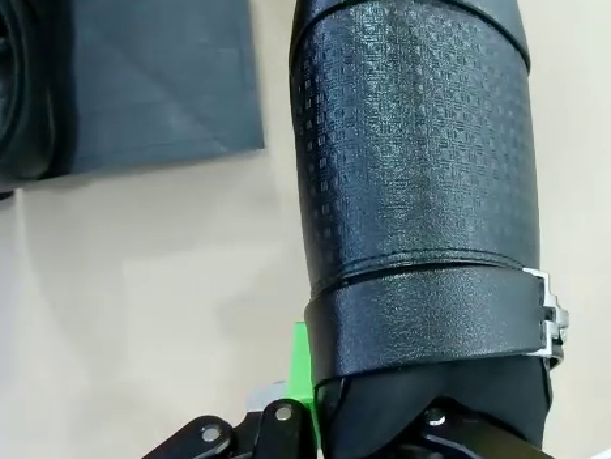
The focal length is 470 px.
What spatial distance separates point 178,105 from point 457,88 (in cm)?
23.8

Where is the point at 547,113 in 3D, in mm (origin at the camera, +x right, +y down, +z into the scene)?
(231, -111, 404)

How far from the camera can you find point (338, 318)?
10.8 cm

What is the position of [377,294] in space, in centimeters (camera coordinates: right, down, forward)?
(1.6, 1.4, 10.4)

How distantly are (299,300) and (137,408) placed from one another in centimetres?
16.5

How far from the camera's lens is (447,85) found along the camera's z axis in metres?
0.110

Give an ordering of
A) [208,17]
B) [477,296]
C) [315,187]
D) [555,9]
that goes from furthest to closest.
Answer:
[555,9] > [208,17] > [315,187] > [477,296]

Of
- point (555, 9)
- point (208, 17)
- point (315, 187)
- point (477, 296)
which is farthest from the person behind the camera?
point (555, 9)

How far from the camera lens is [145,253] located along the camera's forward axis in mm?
368

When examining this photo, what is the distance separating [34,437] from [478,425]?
40.6 cm

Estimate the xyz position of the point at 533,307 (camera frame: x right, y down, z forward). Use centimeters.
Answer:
(5.5, 1.9, 10.5)

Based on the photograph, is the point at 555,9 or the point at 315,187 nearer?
the point at 315,187

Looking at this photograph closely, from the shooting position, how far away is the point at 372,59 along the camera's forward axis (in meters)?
0.113

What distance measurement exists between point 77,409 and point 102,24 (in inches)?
12.14

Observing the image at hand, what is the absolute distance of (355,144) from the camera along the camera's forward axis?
0.113 metres

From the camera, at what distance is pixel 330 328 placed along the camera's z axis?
0.110 meters

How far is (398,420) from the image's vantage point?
0.326ft

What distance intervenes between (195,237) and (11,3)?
22.4cm

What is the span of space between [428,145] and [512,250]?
0.033m

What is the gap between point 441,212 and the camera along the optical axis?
10.5 cm

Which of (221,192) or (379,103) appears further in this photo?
(221,192)

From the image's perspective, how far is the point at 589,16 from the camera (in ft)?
1.364

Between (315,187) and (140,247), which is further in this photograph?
(140,247)
